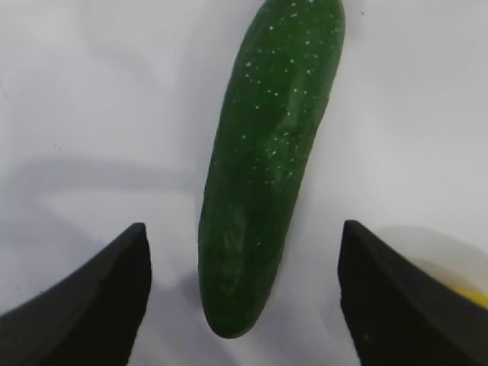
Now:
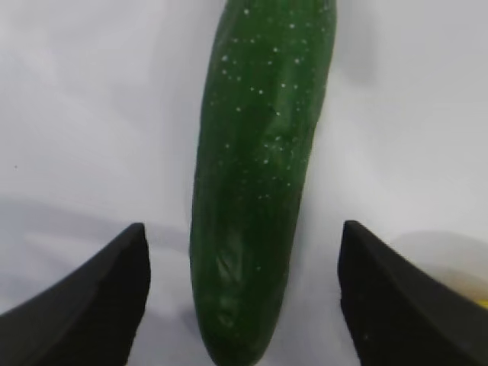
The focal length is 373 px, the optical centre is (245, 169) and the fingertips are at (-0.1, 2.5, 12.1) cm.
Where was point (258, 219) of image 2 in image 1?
[262, 201]
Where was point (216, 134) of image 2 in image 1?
[235, 126]
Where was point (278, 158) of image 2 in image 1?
[284, 150]
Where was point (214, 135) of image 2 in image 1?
[233, 127]
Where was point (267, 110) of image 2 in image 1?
[280, 109]
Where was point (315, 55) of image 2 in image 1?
[323, 67]
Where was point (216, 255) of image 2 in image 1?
[223, 229]
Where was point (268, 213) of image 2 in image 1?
[272, 196]
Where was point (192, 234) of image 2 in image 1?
[203, 212]
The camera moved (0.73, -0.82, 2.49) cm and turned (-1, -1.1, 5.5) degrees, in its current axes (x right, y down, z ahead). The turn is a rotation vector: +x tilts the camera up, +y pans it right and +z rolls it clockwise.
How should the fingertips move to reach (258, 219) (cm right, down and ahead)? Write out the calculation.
Same point in image 1: (262, 201)
Lens distortion: small
Corrected for the turn = (262, 201) rotated by (1, 1.1, -5.5) degrees = (272, 192)
Shift in y = 192 - 219 = -27 px
Pixels from centre = 192 - 169 = 23 px
Depth = (focal length × move down - pixels from centre × move ahead) / shift = (373 × (-0.82) - 23 × 2.49) / (-27) = (-305.86 - 57.27) / (-27) = -363.13 / (-27) = 13.4 cm
Right of the camera = (x - centre x) × depth / focal length = (258 - 245) × 13.4 / 373 = 0.5 cm
Down from the camera = (y - centre y) × depth / focal length = (219 - 169) × 13.4 / 373 = 1.8 cm
Offset = (right, down, depth) - fingertips = (0.5, 1.8, 13.4) - (-0.1, 2.5, 12.1) = (0.6, -0.7, 1.3) cm
If I closed now, would that point be between the fingertips? maybe
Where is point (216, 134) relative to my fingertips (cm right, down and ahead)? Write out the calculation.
Same point in image 1: (235, 126)
Lens distortion: small
Corrected for the turn = (235, 126) rotated by (1, 1.1, -5.5) degrees = (238, 120)
Shift in x = 238 - 216 = 22 px
Pixels from centre = 238 - 245 = -7 px
Depth = (focal length × move right - pixels from centre × move ahead) / shift = (373 × 0.73 - (-7) × 2.49) / 22 = (272.29 - (-17.43)) / 22 = 289.72 / 22 = 13.2 cm
Right of the camera = (x - centre x) × depth / focal length = (216 - 245) × 13.2 / 373 = -1.0 cm
Down from the camera = (y - centre y) × depth / focal length = (134 - 169) × 13.2 / 373 = -1.2 cm
Offset = (right, down, depth) - fingertips = (-1.0, -1.2, 13.2) - (-0.1, 2.5, 12.1) = (-0.9, -3.7, 1.1) cm
If I closed now, would that point be between the fingertips? no
